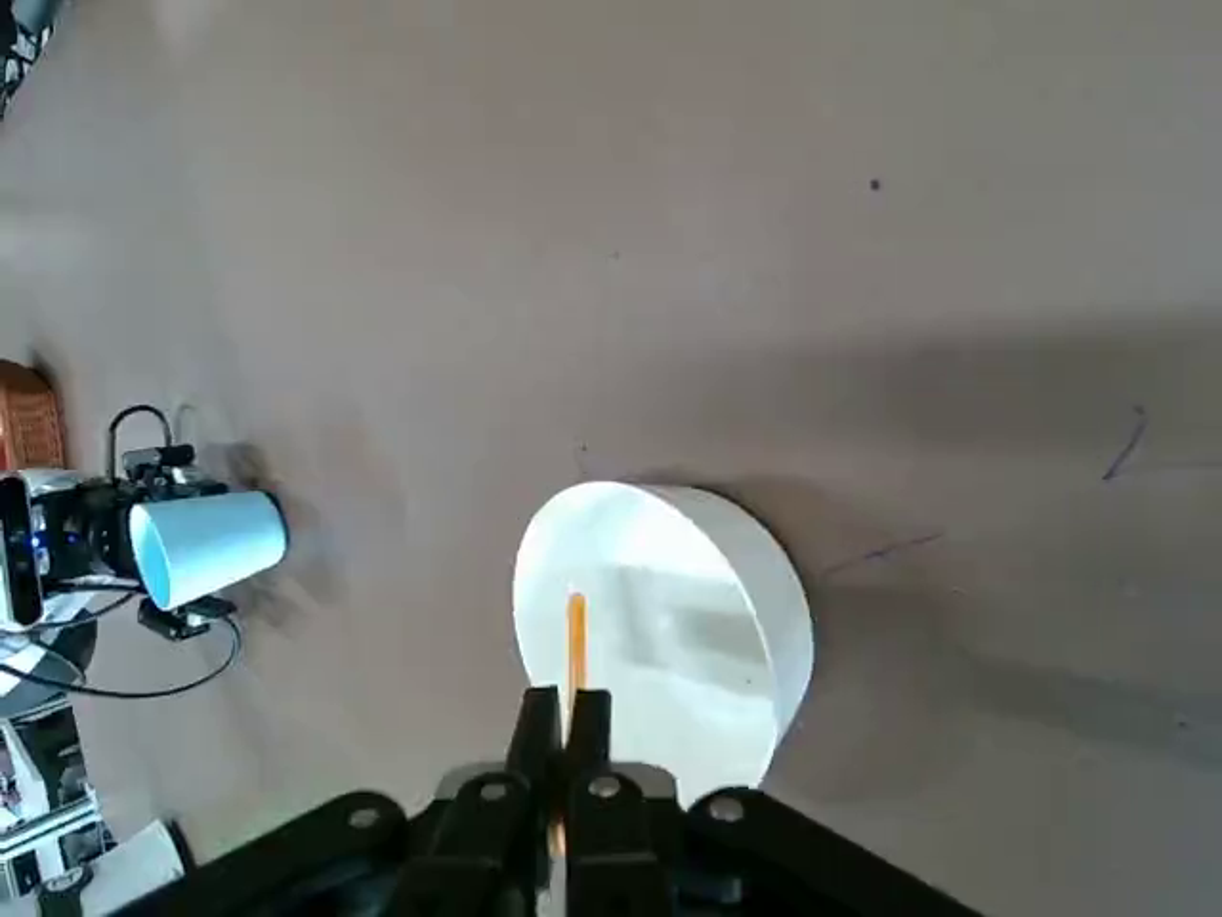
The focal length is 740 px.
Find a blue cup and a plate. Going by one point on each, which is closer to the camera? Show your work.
Blue cup: pixel (205, 547), depth ≈ 49.0 cm
Plate: pixel (661, 631), depth ≈ 29.4 cm
Comparison: 29.4 < 49.0
Answer: plate
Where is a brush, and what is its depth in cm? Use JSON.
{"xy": [577, 652], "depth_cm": 19.8}
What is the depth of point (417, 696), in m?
0.453
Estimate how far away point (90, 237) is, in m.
0.743
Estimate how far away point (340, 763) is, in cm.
55.2
